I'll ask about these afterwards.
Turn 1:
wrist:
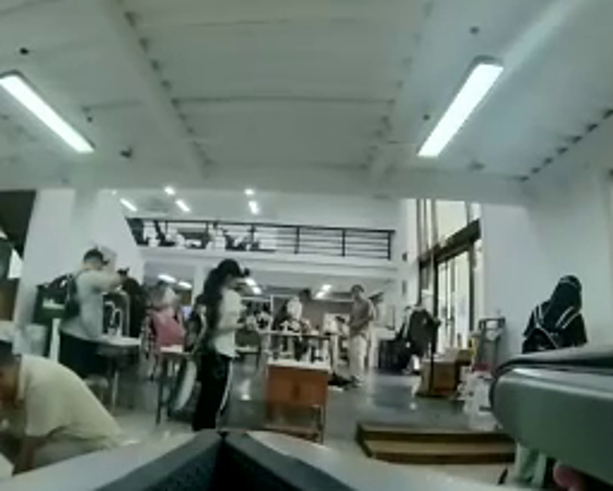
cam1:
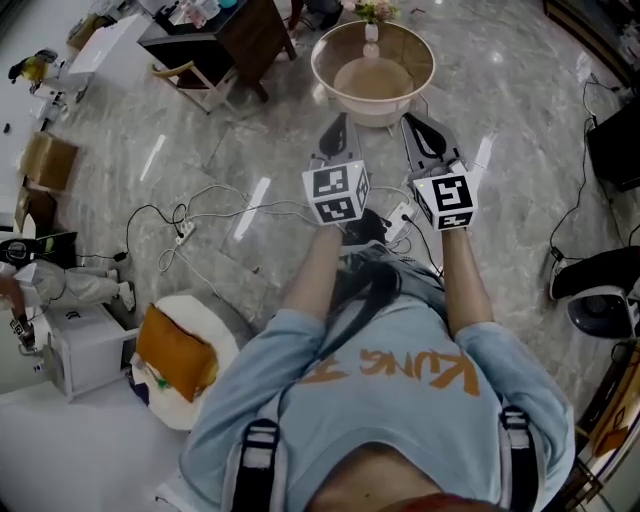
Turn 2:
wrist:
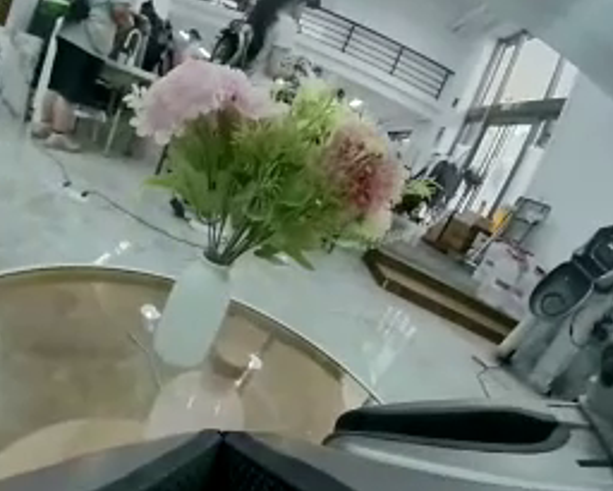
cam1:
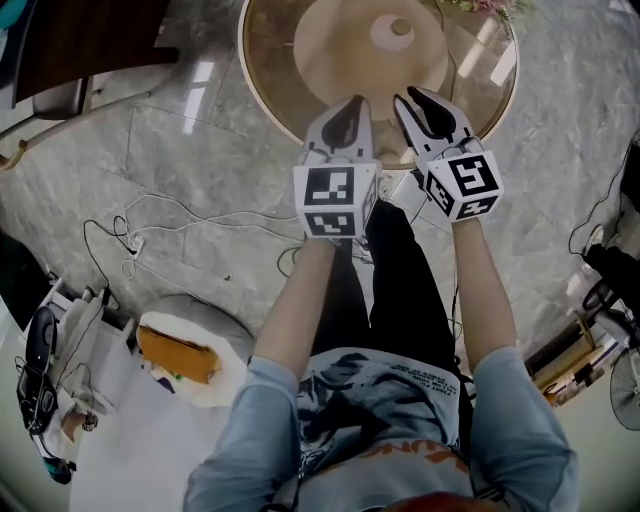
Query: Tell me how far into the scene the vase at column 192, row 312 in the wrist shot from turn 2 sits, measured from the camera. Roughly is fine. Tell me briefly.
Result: Approximately 1 ft.
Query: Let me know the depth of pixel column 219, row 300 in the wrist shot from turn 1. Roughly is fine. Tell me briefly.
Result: About 9 ft.
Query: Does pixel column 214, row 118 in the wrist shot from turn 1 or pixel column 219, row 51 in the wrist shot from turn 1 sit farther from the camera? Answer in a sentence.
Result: Pixel column 214, row 118 in the wrist shot from turn 1 is the farther one.
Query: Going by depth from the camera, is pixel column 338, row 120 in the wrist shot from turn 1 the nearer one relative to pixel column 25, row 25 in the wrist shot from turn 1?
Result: no
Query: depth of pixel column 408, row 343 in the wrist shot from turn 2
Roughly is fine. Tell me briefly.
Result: About 7 ft from the camera.
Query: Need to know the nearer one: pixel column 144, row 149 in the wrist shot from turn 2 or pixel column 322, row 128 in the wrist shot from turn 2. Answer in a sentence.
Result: Pixel column 322, row 128 in the wrist shot from turn 2 is nearer.
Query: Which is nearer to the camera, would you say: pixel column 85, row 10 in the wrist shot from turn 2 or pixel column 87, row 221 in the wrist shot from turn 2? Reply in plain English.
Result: Pixel column 87, row 221 in the wrist shot from turn 2, I think.
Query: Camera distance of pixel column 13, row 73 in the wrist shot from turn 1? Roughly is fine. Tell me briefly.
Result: About 6 ft from the camera.
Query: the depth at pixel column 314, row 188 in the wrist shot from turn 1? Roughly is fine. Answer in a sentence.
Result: Pixel column 314, row 188 in the wrist shot from turn 1 sits about 13 ft away.
